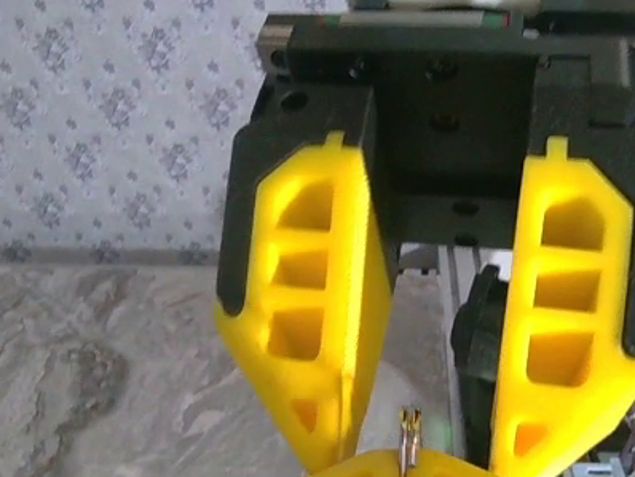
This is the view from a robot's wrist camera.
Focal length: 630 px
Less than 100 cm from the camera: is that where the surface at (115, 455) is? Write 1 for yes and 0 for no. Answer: 1
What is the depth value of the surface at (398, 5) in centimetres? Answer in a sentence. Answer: The camera's distance to the surface at (398, 5) comes out to 14.4 cm.
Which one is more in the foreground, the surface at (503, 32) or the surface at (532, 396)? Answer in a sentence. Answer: Looking at the surface at (503, 32) and the surface at (532, 396), what sits nearer the lens is the surface at (532, 396).
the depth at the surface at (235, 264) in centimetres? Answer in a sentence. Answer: The camera is separated from the surface at (235, 264) by 12.0 cm.
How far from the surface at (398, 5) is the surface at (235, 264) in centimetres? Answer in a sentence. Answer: The vector from the surface at (235, 264) to the surface at (398, 5) has a length of 7.2 cm.
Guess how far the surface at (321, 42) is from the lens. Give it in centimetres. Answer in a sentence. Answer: The picture puts the surface at (321, 42) at a depth of 13.1 cm.
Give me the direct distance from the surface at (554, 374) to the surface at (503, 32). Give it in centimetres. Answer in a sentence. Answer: The actual distance between the surface at (554, 374) and the surface at (503, 32) is close to 6.8 cm.
